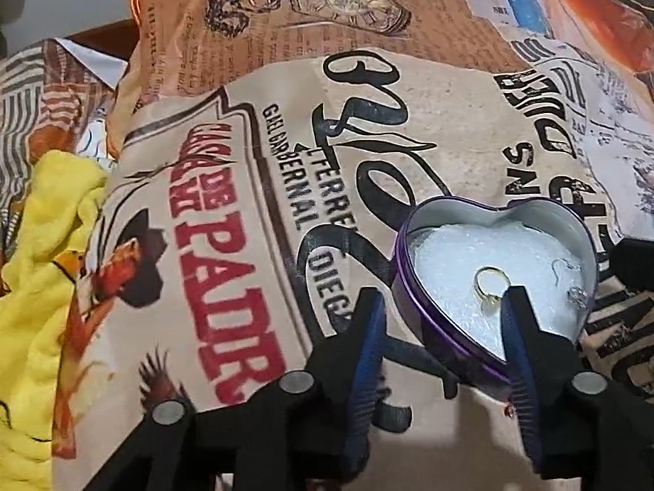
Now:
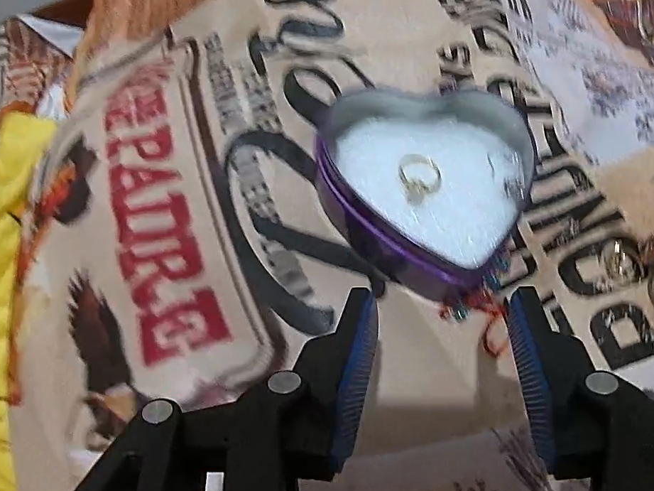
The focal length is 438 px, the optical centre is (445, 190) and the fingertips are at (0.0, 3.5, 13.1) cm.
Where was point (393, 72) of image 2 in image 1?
[460, 170]
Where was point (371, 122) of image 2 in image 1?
[446, 228]
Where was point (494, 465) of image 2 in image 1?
out of view
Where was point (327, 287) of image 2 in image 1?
[402, 386]
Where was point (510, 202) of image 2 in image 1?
[572, 310]
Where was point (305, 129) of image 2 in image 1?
[380, 229]
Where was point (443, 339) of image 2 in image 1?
[506, 433]
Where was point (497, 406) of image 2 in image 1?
[551, 490]
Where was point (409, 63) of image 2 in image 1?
[475, 159]
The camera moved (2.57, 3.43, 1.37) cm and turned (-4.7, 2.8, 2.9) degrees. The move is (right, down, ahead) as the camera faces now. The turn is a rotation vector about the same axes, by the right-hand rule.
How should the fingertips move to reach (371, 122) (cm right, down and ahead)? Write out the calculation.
Same point in image 1: (446, 228)
Lens distortion: small
Corrected for the turn = (446, 228) rotated by (4.7, -2.8, -2.9) degrees = (426, 192)
Disparity in y = 192 − 122 = 70 px
Pixels from centre = 192 − 190 = 2 px
Depth = (focal length × move down − pixels from centre × move ahead) ÷ disparity = (438 × 3.43 − 2 × 1.37) ÷ 70 = (1502.34 − 2.74) ÷ 70 = 1499.6 ÷ 70 = 21.4 cm
Right of the camera = (x − centre x) × depth ÷ focal length = (371 − 445) × 21.4 ÷ 438 = -3.6 cm
Down from the camera = (y − centre y) × depth ÷ focal length = (122 − 190) × 21.4 ÷ 438 = -3.3 cm
From the fingertips = (right, down, depth) − fingertips = (-3.6, -3.3, 21.4) − (0.0, 3.5, 13.1) = (-3.6, -6.8, 8.3) cm
Between the fingers? no
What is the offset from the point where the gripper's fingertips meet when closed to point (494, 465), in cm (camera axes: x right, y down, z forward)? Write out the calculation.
Same point in image 1: out of view, so can't triangulate
Depth by eye ≈ 13.4 cm
Right of the camera ≈ 1.8 cm
Down from the camera ≈ 9.8 cm
From the fingertips = (right, down, depth) − fingertips = (1.8, 9.8, 13.4) − (0.0, 3.5, 13.1) = (1.8, 6.3, 0.3) cm
Between the fingers? no
